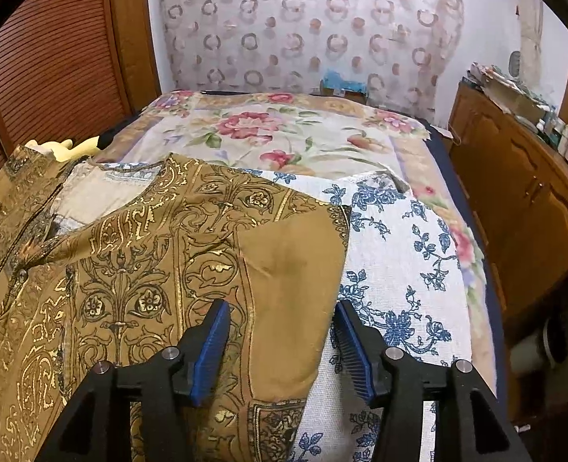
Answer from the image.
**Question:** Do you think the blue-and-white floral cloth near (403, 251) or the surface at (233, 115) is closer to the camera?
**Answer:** The blue-and-white floral cloth near (403, 251) sits closer.

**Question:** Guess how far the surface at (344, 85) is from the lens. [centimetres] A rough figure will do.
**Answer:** About 141cm from the camera.

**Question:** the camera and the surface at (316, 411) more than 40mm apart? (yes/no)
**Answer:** yes

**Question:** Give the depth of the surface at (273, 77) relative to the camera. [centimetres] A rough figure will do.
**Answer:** 157cm.

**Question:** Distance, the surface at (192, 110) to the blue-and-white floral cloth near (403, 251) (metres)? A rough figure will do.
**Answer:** Close to 1.10m.

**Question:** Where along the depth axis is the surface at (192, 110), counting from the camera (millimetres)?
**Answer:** Close to 977mm.

